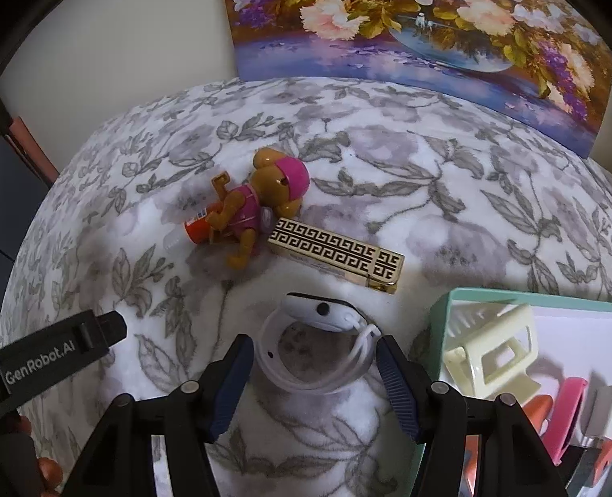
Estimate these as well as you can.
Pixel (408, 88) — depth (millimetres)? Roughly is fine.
That's 258 mm.
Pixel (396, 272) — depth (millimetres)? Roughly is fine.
That's 127 mm.
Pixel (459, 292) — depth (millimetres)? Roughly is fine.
That's 101 mm.
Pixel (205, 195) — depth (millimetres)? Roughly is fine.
That's 198 mm.
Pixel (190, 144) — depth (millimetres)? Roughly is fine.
That's 249 mm.
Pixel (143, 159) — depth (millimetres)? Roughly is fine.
That's 260 mm.
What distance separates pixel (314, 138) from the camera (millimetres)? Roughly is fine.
Approximately 194 mm.
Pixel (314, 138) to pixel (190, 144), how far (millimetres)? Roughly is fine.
Approximately 154 mm.
